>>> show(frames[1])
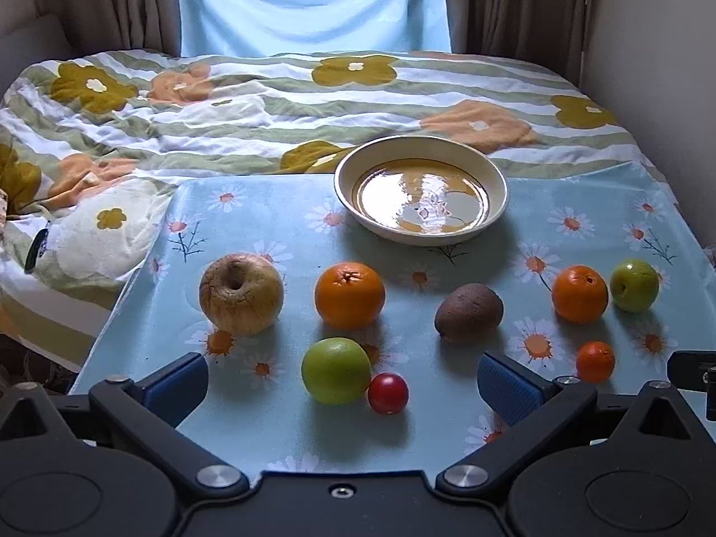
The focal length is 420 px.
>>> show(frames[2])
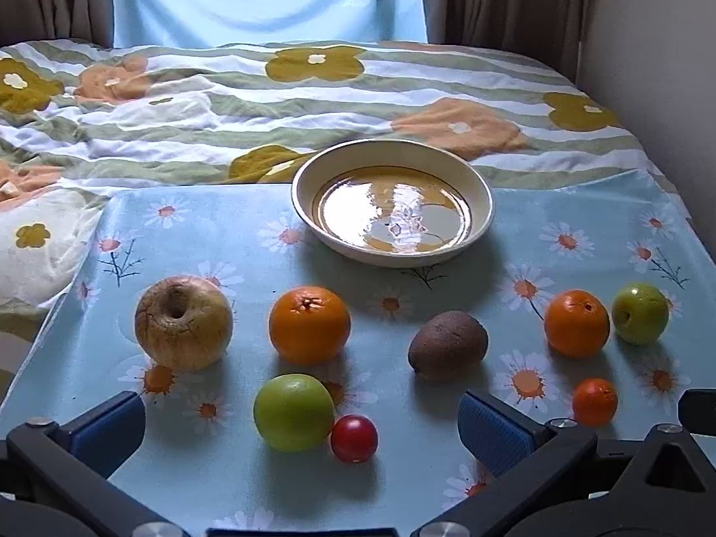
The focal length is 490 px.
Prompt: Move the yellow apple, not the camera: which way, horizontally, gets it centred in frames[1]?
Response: Right

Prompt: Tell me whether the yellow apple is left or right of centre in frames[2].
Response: Left

